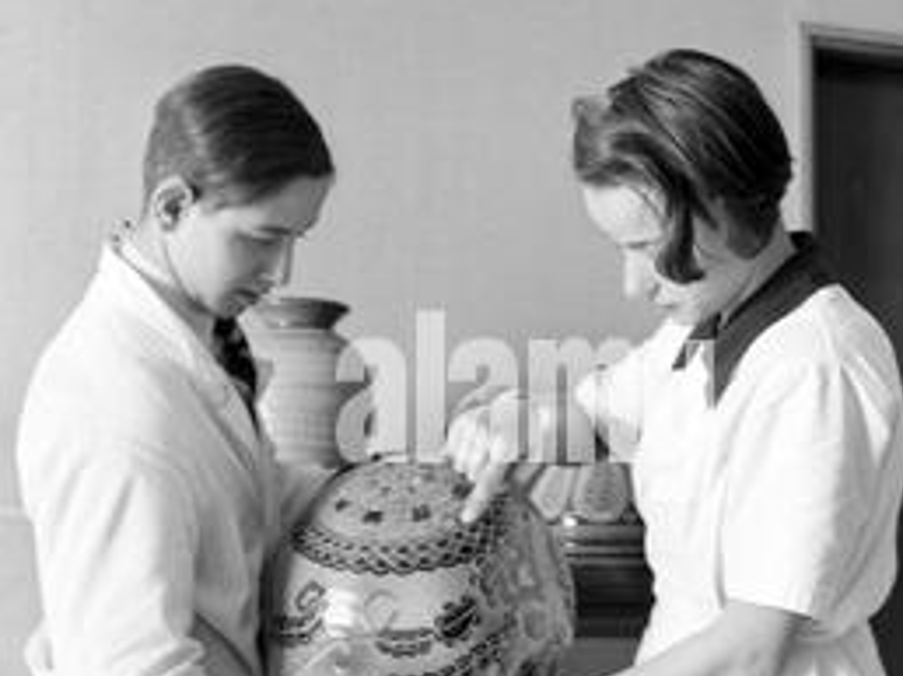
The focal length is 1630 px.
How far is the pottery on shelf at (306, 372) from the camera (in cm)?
199.3
